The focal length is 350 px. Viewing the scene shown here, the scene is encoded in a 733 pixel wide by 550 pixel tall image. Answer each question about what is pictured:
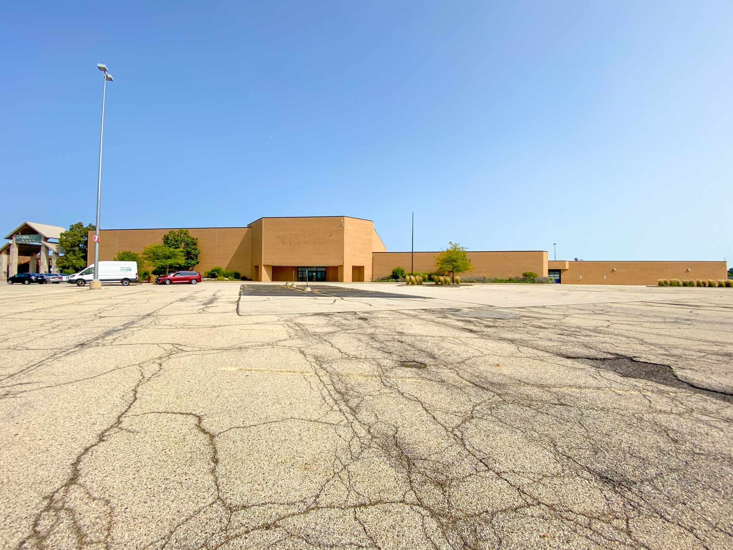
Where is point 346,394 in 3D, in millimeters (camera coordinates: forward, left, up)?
(4281, 249, -1463)

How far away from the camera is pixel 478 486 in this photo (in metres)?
2.46

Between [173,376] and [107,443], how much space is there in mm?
1958

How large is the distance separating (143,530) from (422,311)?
37.9 ft

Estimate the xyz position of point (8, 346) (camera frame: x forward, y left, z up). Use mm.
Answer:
(6598, 6778, -1346)

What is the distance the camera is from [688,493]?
2.41 metres

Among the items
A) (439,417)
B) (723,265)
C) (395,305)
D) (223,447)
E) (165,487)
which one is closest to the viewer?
(165,487)

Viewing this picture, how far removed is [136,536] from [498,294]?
79.1 feet

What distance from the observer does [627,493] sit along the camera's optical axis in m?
2.41

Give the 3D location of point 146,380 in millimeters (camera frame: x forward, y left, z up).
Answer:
(4688, 2961, -1424)

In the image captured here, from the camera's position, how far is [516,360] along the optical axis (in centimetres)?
601

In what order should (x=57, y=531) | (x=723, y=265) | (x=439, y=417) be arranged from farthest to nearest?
1. (x=723, y=265)
2. (x=439, y=417)
3. (x=57, y=531)

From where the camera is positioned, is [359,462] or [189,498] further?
[359,462]

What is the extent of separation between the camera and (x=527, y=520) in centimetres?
214

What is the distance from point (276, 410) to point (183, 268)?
192 feet

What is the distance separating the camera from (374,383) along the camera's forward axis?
4676 mm

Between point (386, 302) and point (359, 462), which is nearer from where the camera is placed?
point (359, 462)

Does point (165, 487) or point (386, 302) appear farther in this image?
point (386, 302)

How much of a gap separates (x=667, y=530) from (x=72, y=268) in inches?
3079

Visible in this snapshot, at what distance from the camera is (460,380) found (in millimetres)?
4875

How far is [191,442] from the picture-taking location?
120 inches

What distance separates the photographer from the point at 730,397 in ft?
14.3

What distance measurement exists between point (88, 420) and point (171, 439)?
109 centimetres
